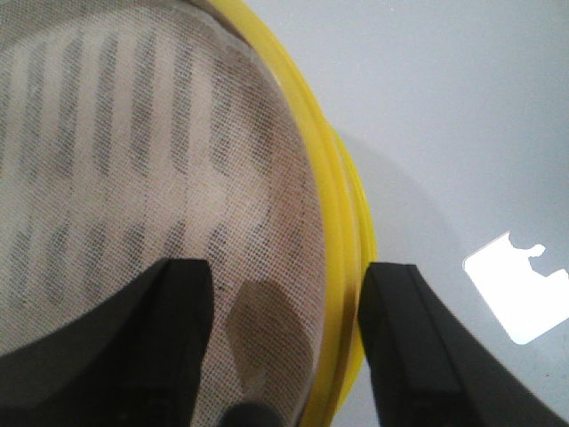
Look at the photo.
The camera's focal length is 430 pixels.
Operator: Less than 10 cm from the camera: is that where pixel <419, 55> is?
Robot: nope
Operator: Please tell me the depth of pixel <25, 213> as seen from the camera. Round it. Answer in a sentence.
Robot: Pixel <25, 213> sits 16 cm from the camera.
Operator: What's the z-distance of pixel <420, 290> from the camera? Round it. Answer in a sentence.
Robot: Pixel <420, 290> has a depth from the camera of 10 cm.
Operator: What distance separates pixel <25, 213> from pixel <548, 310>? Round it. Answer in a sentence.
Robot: In the real scene, pixel <25, 213> and pixel <548, 310> are separated by 25 cm, point to point.
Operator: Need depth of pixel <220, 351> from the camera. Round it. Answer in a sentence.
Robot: From the lens, pixel <220, 351> is about 14 cm away.
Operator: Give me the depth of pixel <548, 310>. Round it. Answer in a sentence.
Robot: Pixel <548, 310> lies at roughly 23 cm from the camera.
